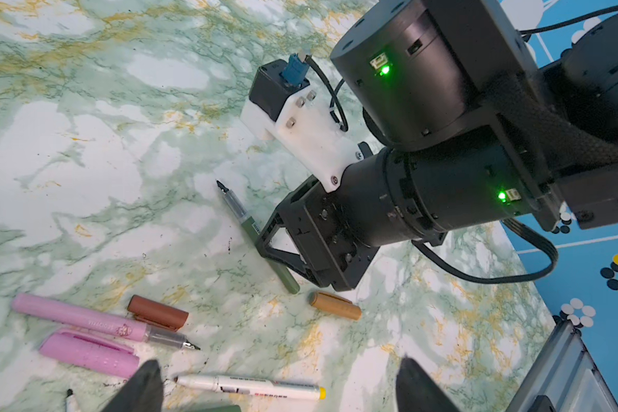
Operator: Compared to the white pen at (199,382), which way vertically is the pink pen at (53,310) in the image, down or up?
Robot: up
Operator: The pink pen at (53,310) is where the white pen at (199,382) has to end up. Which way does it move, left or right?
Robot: left
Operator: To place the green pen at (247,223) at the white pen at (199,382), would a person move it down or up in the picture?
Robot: down
